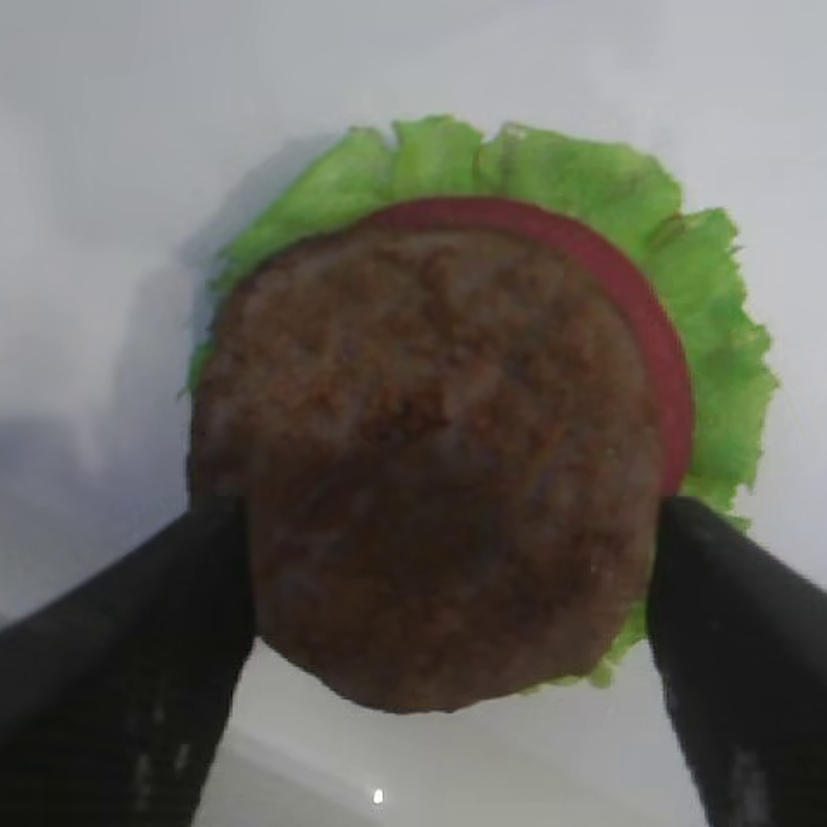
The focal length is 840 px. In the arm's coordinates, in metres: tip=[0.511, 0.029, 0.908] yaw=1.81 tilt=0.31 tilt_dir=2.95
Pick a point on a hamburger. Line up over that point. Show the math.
Hamburger: at (455, 447)
Going straight down, the gripper lands at: (432, 511)
Gap right in the image ≈ 0.004 m
Gap up in the image ≈ 0.011 m
Image right, in the arm's axes = (cos(yaw), sin(yaw)) = (cos(1.81), sin(1.81)) = (-0.237, 0.972)
Image up, in the arm's axes = (-sin(yaw), cos(yaw)) = (-0.972, -0.237)
Move = gap right · image right + gap up · image up = 0.004 · (-0.237, 0.972) + 0.011 · (-0.972, -0.237) = (-0.012, 0.001) m
Target = tip + move = (0.511, 0.029) + (-0.012, 0.001) = (0.499, 0.030) m
Distance to move = √((-0.012)² + 0.001²) = 0.012 m
Lined up before moving (within 0.02 m)? 0.012 < 0.02, so yes
